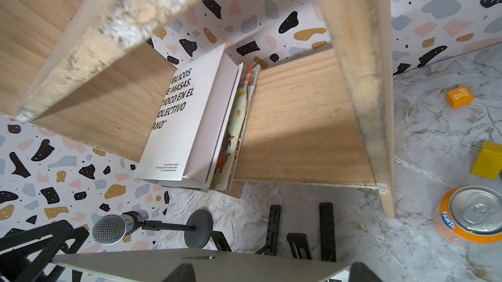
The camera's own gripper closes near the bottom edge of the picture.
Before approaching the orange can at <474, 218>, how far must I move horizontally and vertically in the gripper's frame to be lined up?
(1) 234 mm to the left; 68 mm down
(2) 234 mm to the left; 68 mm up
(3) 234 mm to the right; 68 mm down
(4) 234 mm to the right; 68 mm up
(3)
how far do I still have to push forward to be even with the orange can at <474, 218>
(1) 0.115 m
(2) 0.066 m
(1)
